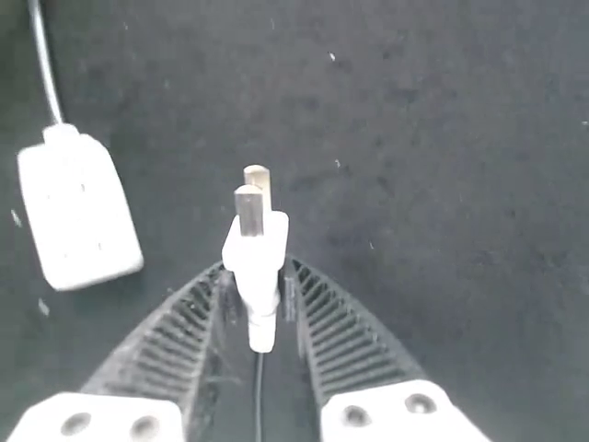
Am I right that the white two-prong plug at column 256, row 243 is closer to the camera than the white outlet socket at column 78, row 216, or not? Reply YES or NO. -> YES
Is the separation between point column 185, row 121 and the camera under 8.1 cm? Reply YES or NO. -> NO
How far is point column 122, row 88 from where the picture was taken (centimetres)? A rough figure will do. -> 17
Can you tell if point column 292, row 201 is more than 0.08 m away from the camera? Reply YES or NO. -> YES
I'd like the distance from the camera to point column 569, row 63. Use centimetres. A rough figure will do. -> 19
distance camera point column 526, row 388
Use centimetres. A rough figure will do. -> 18
